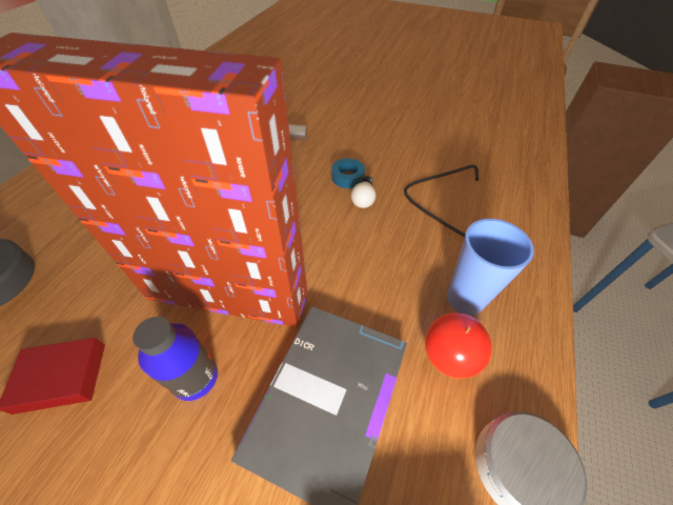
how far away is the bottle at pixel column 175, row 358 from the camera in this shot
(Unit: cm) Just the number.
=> 29.9
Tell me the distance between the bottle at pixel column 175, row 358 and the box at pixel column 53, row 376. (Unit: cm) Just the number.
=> 16.5
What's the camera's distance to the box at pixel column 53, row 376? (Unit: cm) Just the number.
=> 35.4
